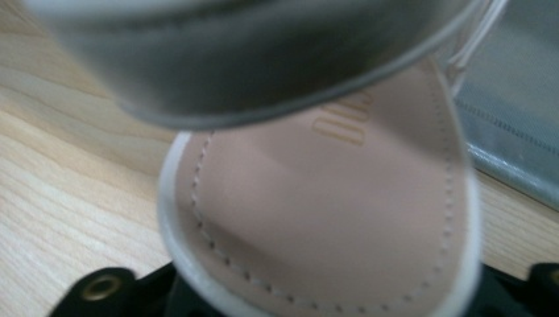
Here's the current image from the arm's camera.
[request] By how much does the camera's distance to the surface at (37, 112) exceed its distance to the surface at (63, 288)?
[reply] 2.2 cm.
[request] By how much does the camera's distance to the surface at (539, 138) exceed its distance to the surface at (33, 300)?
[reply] 2.4 cm.
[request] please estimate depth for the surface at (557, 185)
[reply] 13.2 cm.
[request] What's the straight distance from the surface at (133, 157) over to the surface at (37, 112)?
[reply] 5.5 cm.
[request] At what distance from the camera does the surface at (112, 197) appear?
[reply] 12.9 cm.
